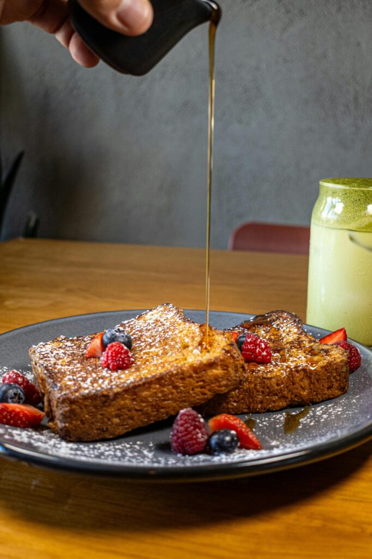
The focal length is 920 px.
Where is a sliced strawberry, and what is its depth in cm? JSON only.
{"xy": [237, 428], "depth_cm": 47.1}
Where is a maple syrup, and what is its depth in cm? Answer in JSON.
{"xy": [210, 167], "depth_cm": 52.0}
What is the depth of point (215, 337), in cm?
53.8
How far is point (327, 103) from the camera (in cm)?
150.9
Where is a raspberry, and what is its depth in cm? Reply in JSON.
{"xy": [189, 433], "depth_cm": 46.1}
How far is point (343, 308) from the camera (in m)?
0.649
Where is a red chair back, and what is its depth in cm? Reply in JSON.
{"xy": [271, 238], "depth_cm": 115.4}
